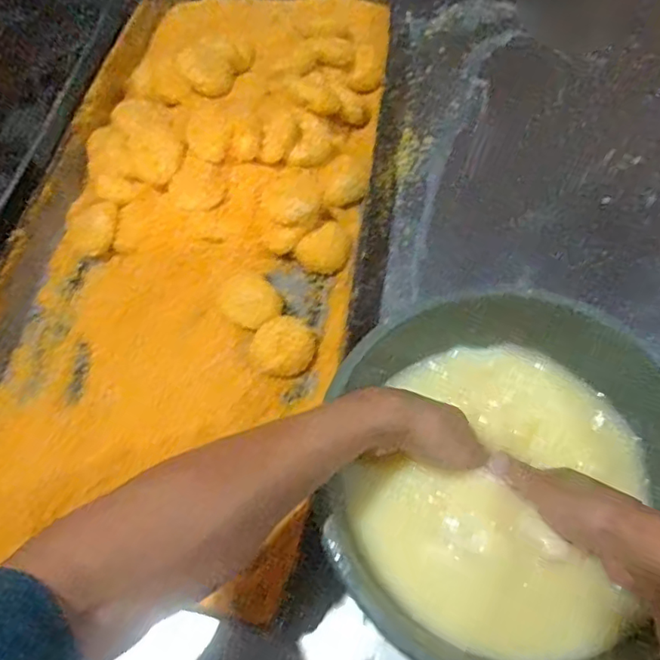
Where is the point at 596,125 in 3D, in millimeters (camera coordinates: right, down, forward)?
(350, -268, 719)

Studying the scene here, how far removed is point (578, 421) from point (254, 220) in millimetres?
392

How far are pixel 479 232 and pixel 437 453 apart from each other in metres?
0.33

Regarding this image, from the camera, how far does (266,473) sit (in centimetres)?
31.2

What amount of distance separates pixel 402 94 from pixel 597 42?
296 millimetres

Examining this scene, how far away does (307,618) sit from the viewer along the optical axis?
0.46 m

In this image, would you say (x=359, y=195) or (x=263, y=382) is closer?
(x=263, y=382)

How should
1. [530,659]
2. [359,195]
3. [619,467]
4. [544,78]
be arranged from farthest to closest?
[544,78]
[359,195]
[619,467]
[530,659]

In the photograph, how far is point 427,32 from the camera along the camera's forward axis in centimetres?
81.8

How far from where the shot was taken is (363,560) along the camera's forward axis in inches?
16.63

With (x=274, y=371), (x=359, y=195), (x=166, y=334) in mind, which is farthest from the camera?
(x=359, y=195)

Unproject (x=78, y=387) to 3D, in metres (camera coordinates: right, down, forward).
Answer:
(-0.262, 0.060, 0.569)

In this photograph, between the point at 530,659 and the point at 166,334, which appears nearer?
the point at 530,659

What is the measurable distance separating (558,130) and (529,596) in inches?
22.79

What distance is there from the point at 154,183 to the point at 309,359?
268 mm

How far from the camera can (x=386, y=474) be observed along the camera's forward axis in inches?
17.18

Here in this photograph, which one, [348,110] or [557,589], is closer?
[557,589]

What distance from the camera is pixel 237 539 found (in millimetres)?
306

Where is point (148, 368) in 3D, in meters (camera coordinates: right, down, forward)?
(-0.191, 0.041, 0.575)

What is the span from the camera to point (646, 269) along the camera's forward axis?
619 mm

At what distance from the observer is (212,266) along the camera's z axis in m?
0.62

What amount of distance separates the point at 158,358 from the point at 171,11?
55.9cm

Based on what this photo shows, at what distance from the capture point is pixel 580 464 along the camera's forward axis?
17.96 inches
